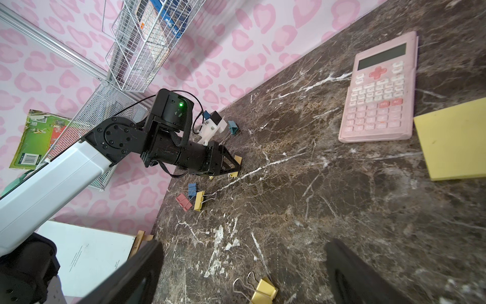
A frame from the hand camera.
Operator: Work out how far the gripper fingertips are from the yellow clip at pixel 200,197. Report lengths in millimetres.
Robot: Roughly 423 millimetres
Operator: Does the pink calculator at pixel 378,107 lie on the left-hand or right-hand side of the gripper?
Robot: Right
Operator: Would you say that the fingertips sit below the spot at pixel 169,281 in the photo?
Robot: No
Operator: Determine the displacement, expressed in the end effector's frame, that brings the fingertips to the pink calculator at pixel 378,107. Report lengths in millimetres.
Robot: 191 millimetres to the right, 35 millimetres up, 179 millimetres forward
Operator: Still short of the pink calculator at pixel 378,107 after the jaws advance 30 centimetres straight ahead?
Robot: No
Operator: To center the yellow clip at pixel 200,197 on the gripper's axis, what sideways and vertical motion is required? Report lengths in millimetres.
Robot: 123 millimetres to the left, 243 millimetres down
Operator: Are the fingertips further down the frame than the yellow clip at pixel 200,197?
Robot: Yes
